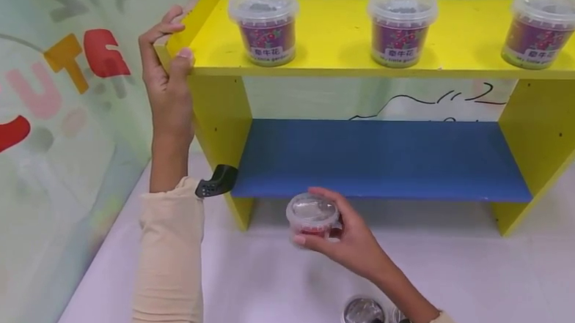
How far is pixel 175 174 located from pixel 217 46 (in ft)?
0.56

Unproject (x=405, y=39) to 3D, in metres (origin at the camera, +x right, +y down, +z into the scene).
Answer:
(0.114, -0.130, 0.322)

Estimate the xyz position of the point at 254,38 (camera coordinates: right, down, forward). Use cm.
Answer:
(-3.2, -13.4, 34.8)

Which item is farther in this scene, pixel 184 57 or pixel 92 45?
pixel 92 45

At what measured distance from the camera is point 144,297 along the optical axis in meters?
0.38

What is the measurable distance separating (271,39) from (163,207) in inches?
8.73

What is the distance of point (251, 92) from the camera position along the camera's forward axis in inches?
26.32

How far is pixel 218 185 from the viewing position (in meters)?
0.42

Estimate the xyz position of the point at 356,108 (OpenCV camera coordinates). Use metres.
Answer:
(0.141, -0.121, 0.705)

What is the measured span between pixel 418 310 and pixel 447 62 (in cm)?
31.1

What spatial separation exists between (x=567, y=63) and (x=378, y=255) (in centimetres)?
31.9

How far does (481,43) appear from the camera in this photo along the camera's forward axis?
36.3 cm

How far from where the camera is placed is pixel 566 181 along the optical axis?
27.48 inches

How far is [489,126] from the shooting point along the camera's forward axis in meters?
0.64

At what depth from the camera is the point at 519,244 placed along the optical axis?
0.61 metres

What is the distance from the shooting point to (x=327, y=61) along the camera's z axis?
0.37 m

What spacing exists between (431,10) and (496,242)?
1.698 ft

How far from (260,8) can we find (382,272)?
1.150 ft

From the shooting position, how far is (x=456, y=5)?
1.452ft
